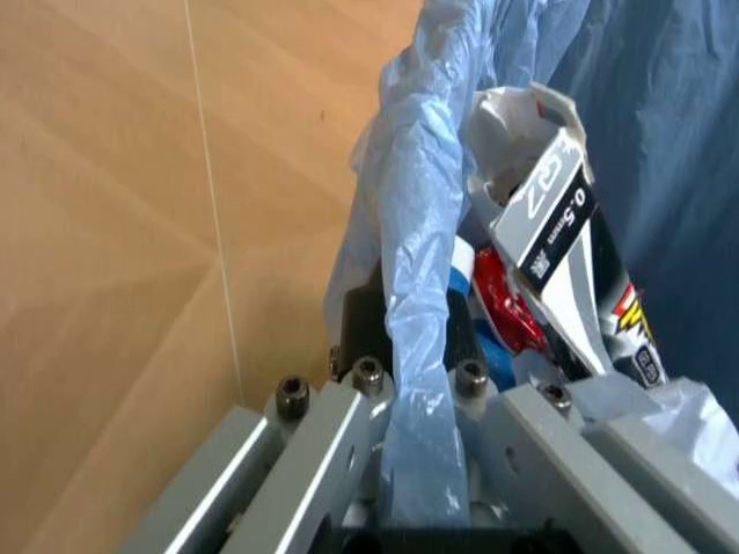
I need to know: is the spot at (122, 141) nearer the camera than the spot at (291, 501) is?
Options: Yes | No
No

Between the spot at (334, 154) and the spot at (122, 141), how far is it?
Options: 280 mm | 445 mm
280 mm

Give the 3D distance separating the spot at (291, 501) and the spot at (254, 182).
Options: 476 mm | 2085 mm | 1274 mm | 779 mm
476 mm

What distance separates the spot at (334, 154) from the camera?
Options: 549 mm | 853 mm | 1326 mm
549 mm

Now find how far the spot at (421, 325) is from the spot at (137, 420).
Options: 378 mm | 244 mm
378 mm

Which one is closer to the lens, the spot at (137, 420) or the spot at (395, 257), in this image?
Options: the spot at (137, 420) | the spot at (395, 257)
the spot at (395, 257)

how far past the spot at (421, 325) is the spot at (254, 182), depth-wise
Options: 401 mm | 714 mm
401 mm

